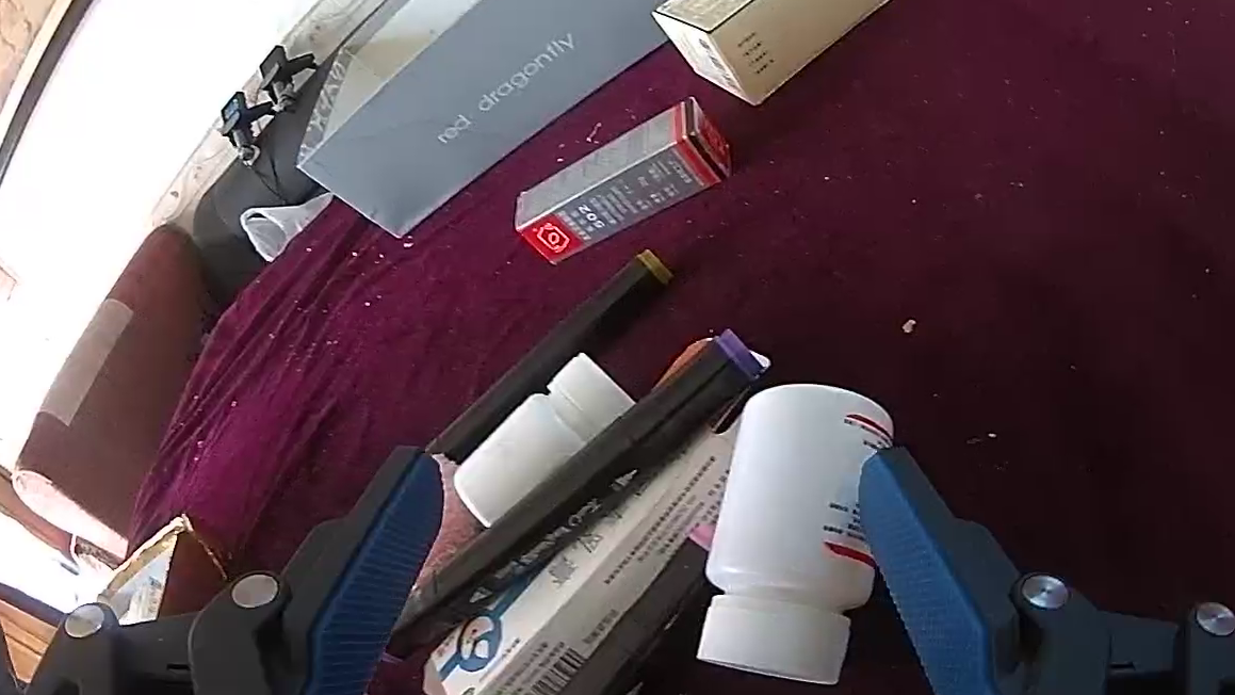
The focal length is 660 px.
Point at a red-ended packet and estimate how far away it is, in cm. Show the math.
Location: (623, 196)
Opposite edges: (521, 236), (719, 132)
Size in pixels = √((719 - 521)² + (236 - 132)²) = 224 px
True size ≈ 9.8 cm
Distance from the camera = focal length · true size / size in pixels = 660 · 9.8 / 224 = 28.9 cm
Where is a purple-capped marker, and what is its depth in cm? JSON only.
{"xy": [591, 473], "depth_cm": 16.7}
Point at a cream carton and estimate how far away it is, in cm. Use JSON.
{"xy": [778, 4], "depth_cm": 26.4}
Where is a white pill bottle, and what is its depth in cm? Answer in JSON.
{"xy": [794, 527], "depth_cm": 12.2}
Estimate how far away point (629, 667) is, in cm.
14.2
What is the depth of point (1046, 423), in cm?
12.9
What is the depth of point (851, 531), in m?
0.120
